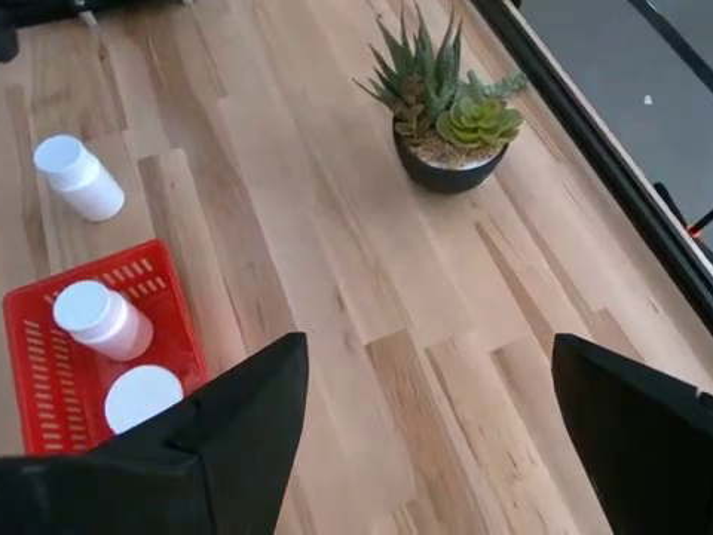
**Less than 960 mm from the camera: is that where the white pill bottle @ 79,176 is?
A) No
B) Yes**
B

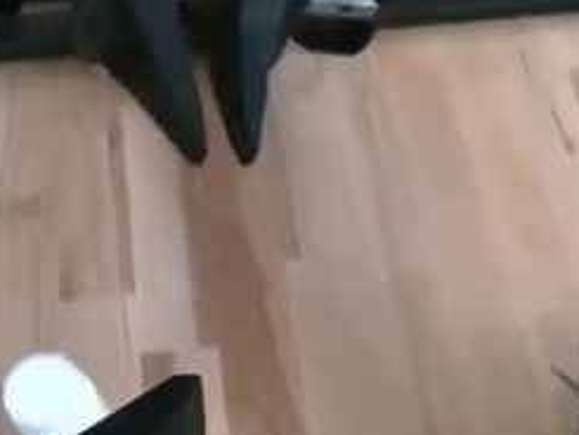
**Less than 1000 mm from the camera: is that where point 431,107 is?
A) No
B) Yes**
B

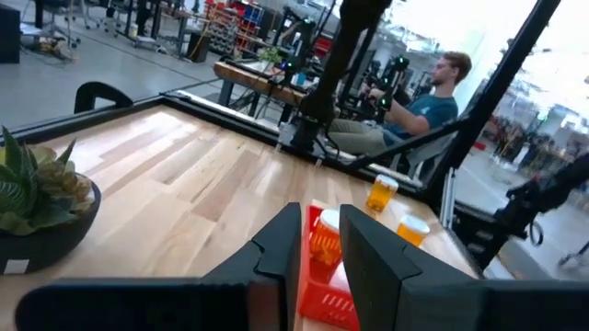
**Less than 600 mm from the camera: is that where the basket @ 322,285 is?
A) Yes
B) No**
A

